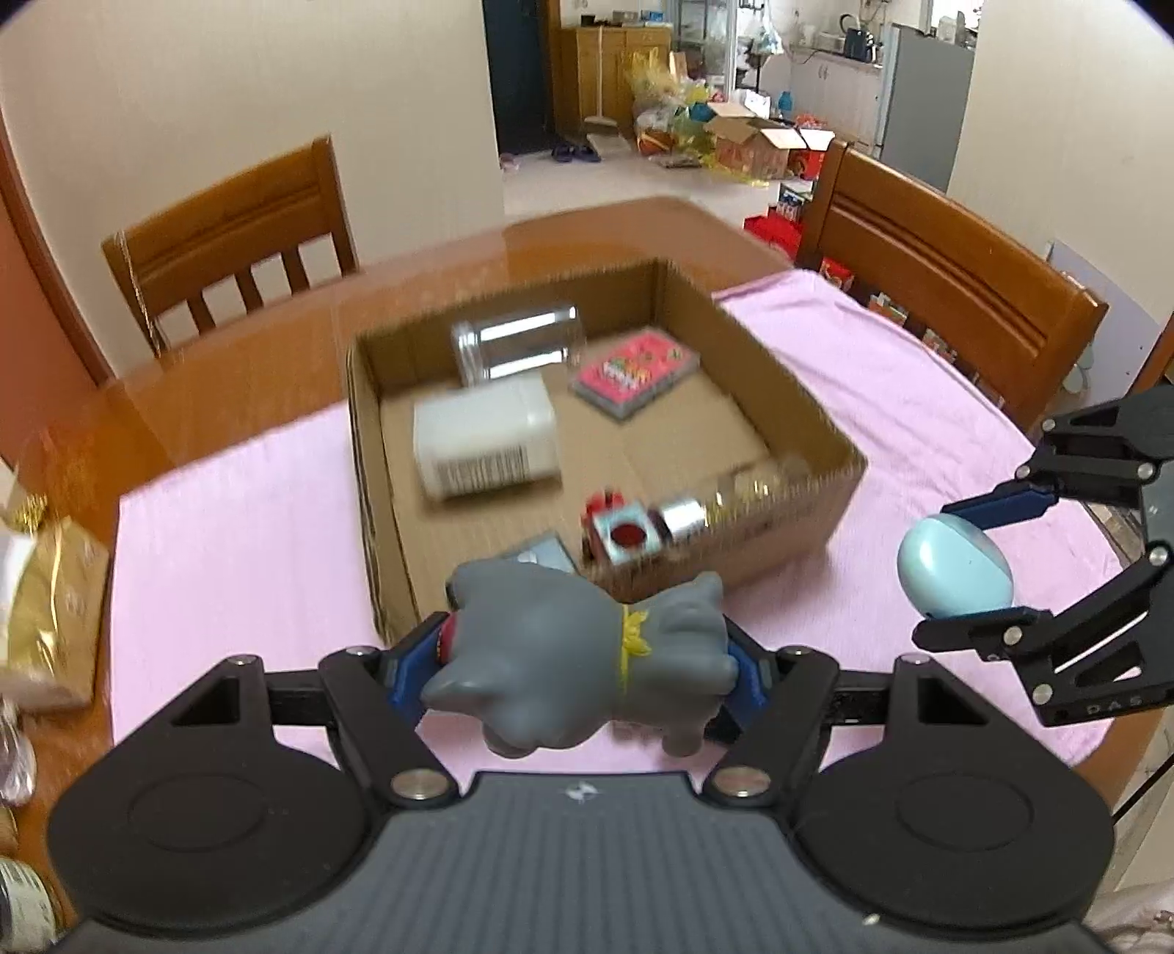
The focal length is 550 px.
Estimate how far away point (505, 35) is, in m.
2.751
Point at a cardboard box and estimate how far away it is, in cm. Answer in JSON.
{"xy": [739, 419], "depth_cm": 36.6}
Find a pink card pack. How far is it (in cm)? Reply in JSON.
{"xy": [650, 362], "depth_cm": 39.2}
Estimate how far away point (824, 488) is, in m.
0.252
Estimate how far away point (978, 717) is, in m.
0.065
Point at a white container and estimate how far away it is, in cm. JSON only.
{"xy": [491, 435], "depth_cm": 30.3}
